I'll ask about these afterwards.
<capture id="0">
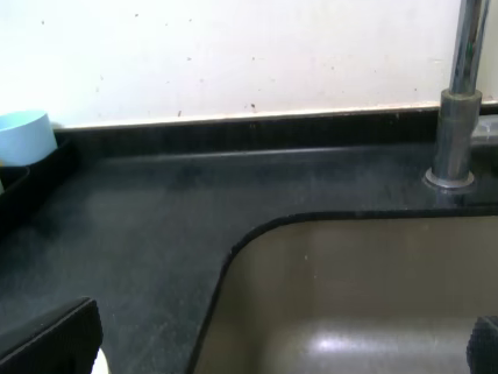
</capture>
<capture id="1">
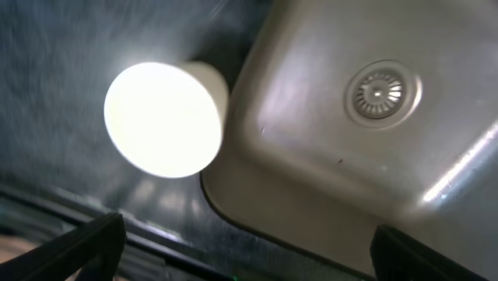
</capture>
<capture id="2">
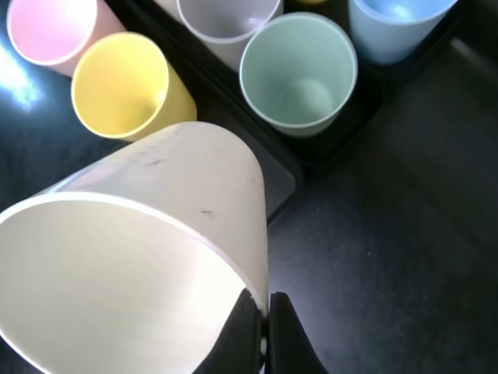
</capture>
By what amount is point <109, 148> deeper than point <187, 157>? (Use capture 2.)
Point <109, 148> sits deeper in the scene than point <187, 157>, by 0.249 m.
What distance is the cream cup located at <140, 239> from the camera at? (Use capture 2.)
The photo places the cream cup located at <140, 239> at a depth of 0.141 m.
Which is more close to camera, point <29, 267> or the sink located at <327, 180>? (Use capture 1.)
Between point <29, 267> and the sink located at <327, 180>, the lens is nearest to point <29, 267>.
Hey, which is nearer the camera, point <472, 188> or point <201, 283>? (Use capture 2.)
In the comparison between point <472, 188> and point <201, 283>, the closer to the camera is point <201, 283>.
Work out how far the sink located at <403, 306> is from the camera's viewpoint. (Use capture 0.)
Seen from the camera, the sink located at <403, 306> lies at a depth of 0.316 m.
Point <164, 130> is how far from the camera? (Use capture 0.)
The estimated depth of point <164, 130> from the camera is 0.501 m.
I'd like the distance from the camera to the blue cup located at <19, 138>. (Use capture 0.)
The estimated depth of the blue cup located at <19, 138> from the camera is 0.460 m.
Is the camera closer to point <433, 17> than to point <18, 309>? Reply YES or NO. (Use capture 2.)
NO.
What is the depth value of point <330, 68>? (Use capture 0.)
The distance between the camera and point <330, 68> comes out to 0.451 m.
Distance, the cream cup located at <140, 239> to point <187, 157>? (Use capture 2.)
Taking depth into account, the cream cup located at <140, 239> and point <187, 157> are 0.055 m apart.
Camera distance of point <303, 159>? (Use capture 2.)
Looking through the camera, point <303, 159> is about 0.304 m away.
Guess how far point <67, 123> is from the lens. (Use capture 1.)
The distance between the lens and point <67, 123> is 0.257 m.
